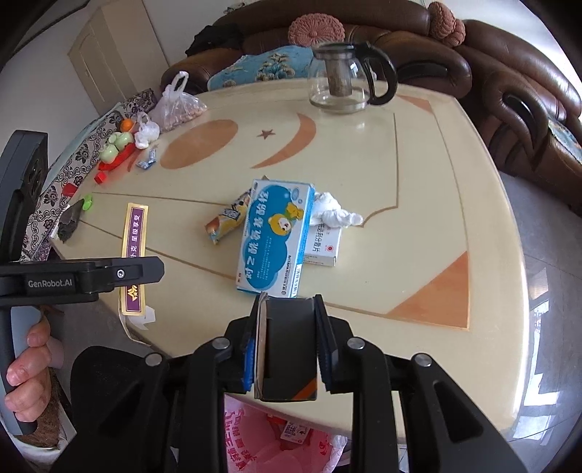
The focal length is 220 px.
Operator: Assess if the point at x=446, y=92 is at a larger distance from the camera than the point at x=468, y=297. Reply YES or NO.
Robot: YES
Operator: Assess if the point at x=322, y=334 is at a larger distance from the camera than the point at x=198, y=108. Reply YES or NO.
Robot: NO
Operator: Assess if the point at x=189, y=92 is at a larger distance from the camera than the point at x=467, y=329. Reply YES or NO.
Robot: YES
